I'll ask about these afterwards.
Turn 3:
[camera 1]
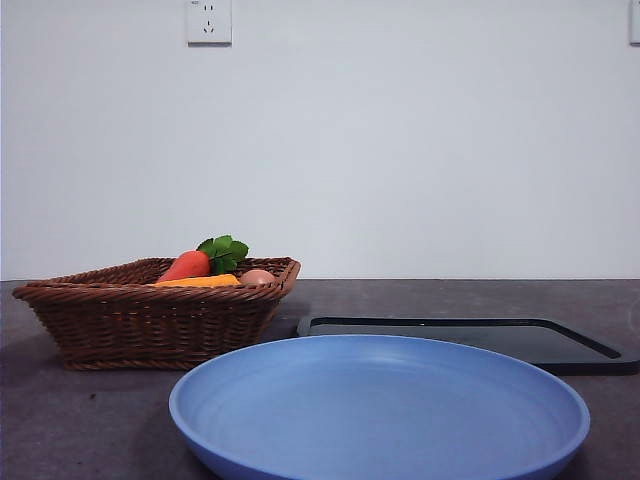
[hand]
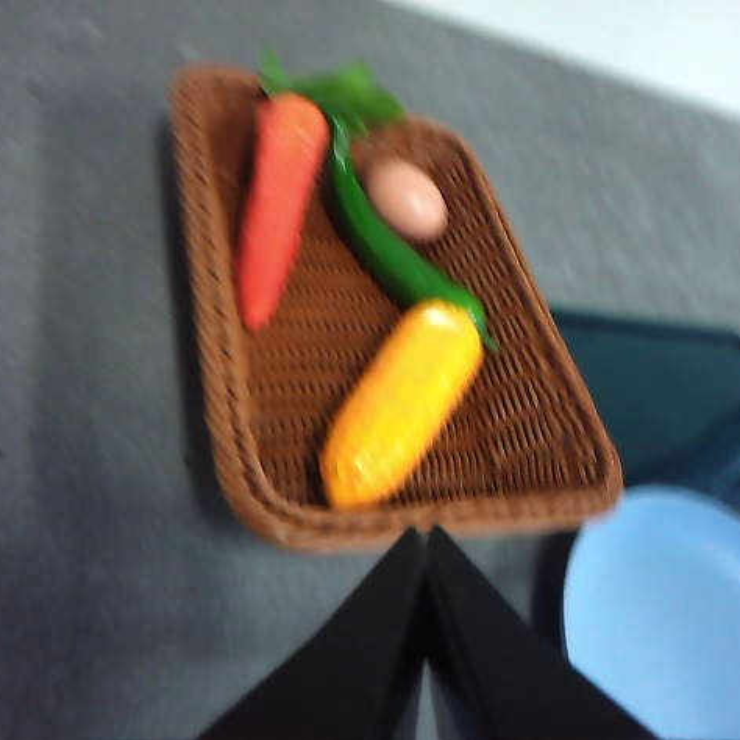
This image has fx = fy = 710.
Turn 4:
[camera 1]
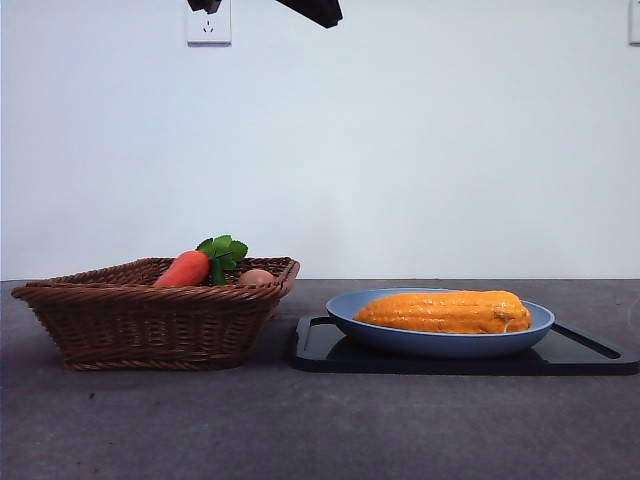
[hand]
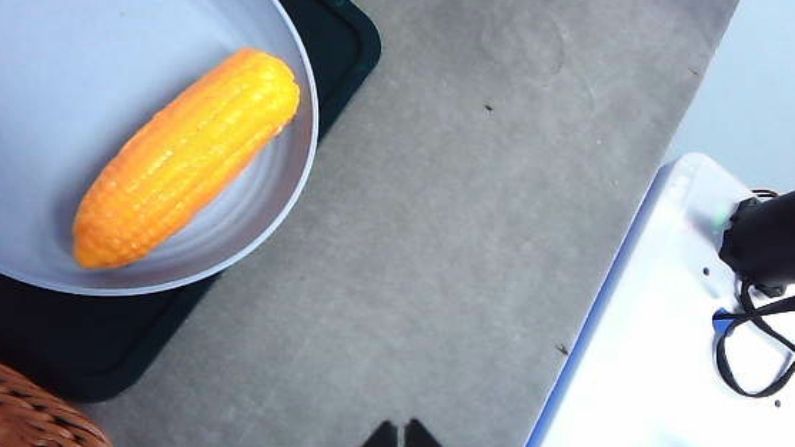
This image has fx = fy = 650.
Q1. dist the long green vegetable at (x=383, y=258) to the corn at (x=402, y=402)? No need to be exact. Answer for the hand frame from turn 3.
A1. approx. 5 inches

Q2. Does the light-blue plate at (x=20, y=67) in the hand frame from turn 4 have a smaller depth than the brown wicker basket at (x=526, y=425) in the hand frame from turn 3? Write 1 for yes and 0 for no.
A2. 1

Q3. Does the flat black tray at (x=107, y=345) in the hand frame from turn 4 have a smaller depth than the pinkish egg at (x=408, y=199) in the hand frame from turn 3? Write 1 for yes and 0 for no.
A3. 1

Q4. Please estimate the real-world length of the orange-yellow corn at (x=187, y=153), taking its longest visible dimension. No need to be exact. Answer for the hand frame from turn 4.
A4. approx. 5 inches

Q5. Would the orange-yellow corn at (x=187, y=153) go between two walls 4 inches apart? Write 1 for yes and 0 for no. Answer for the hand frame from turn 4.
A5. 1

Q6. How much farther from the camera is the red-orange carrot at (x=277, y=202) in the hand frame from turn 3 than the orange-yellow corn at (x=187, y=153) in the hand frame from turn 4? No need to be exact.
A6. 3 inches

